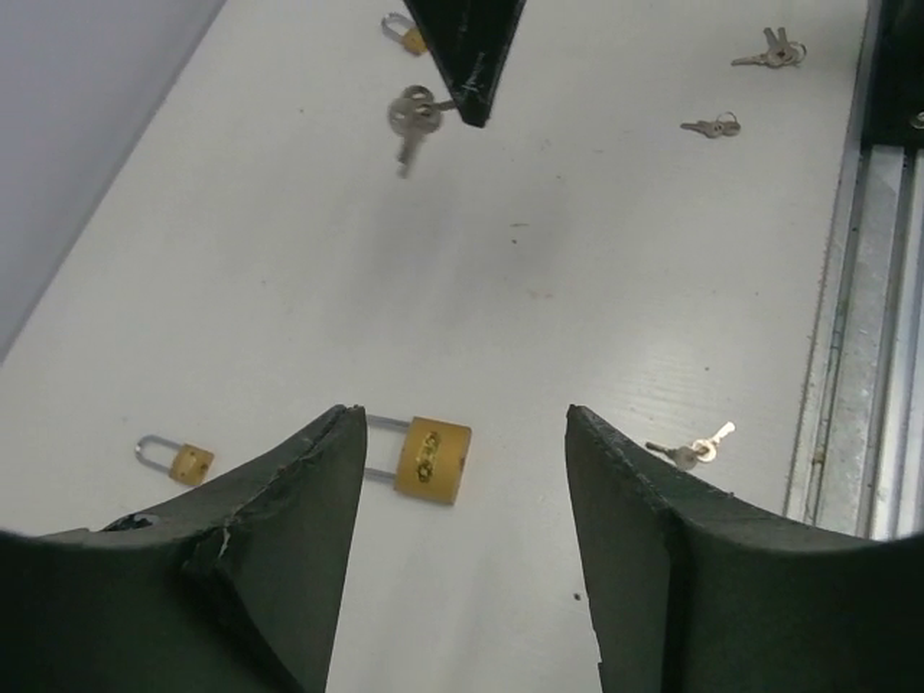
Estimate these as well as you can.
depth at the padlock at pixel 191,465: 18.0 inches.
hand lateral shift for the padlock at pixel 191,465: Left 8.8 inches.
